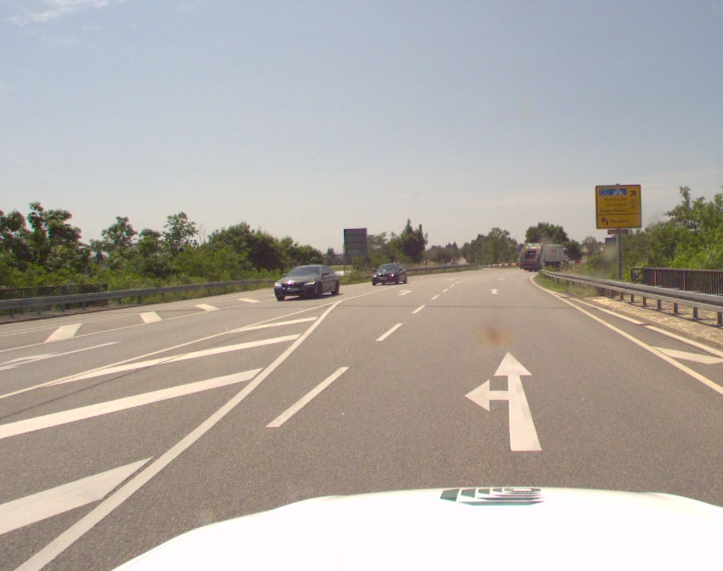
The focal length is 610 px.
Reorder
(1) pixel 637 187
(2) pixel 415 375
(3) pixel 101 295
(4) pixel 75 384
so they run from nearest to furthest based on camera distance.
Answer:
1. (2) pixel 415 375
2. (4) pixel 75 384
3. (1) pixel 637 187
4. (3) pixel 101 295

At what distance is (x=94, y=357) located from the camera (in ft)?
37.7

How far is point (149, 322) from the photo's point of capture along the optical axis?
19649 millimetres

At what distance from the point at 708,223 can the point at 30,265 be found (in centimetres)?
3617

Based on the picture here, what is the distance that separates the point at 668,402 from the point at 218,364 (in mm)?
6459

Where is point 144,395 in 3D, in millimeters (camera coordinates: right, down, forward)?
(-2362, 1220, 7726)

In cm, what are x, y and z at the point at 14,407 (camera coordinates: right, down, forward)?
(-362, 128, 764)

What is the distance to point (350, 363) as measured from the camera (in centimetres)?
927

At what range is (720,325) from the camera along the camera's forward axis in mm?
10975

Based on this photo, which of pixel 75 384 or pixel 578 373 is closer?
pixel 578 373

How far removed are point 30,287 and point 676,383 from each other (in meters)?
31.2

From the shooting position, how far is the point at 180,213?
51.1m

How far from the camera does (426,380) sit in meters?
7.63

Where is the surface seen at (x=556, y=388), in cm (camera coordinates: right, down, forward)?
(224, 117, 677)

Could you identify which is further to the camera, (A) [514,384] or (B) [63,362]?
(B) [63,362]

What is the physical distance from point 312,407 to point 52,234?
34151 mm

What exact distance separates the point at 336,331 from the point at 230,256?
35.8 metres

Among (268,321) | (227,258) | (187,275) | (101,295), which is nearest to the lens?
(268,321)

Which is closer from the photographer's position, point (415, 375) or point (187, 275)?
point (415, 375)

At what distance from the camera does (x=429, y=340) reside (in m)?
11.3

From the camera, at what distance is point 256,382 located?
26.6 ft

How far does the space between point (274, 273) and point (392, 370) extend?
193ft

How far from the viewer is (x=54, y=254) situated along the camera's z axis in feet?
130
